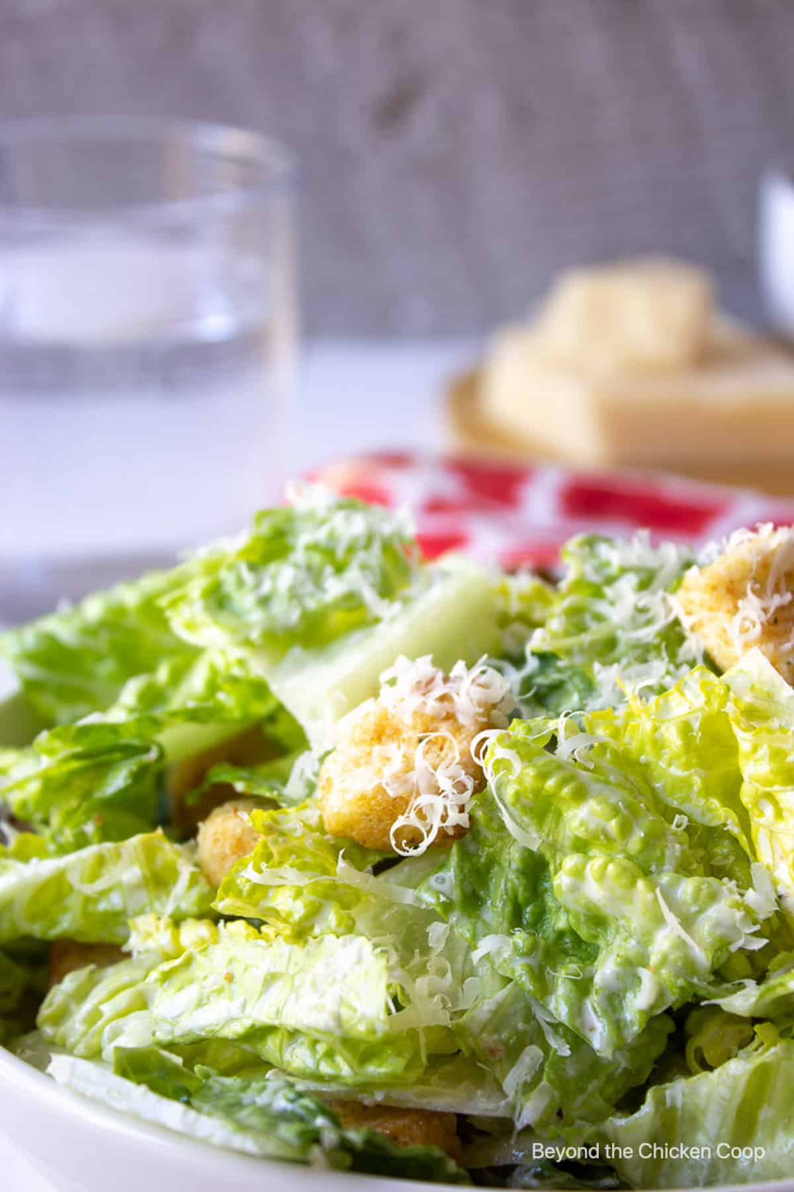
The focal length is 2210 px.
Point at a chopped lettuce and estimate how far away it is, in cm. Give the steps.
Pixel: (616, 881)
Endpoints: (542, 726), (675, 1005)
Span in pixels = sqrt((675 - 542)**2 + (1005 - 726)**2) = 309 px
Actual span ~ 4.3 cm
Depth = focal length * actual span / span in pixels = 2210 * 4.3 / 309 = 30.8 cm
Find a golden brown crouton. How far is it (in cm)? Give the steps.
Pixel: (411, 758)
Endpoints: (351, 840), (480, 667)
Span in pixels = sqrt((480 - 351)**2 + (840 - 667)**2) = 216 px
Actual span ~ 3.2 cm
Depth = focal length * actual span / span in pixels = 2210 * 3.2 / 216 = 32.7 cm
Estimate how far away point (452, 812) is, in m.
0.319
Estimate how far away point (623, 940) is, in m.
0.307
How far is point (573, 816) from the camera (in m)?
0.314
